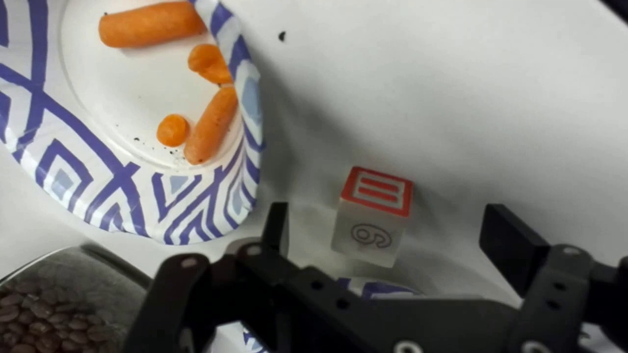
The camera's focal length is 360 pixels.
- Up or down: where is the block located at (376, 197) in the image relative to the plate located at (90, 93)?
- down
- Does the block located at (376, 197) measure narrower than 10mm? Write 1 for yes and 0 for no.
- 0
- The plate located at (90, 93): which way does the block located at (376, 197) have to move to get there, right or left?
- left
